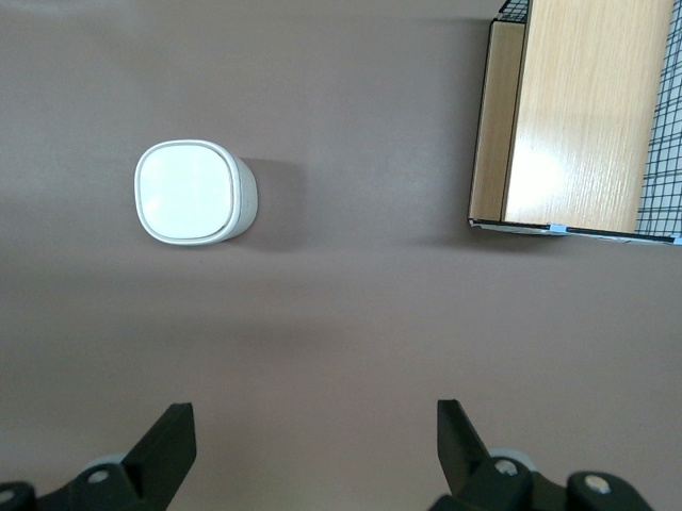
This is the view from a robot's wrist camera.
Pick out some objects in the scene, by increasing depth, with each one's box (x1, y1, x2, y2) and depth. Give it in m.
- wooden shelf box: [469, 0, 682, 244], 0.467 m
- white plastic container: [134, 139, 258, 246], 0.507 m

